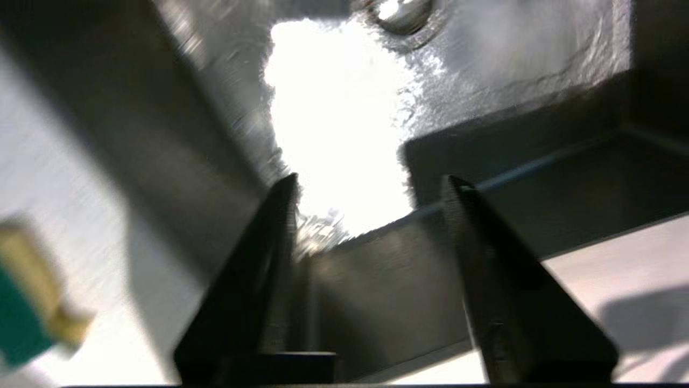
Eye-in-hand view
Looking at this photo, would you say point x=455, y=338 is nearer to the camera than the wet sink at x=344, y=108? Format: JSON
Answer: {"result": true}
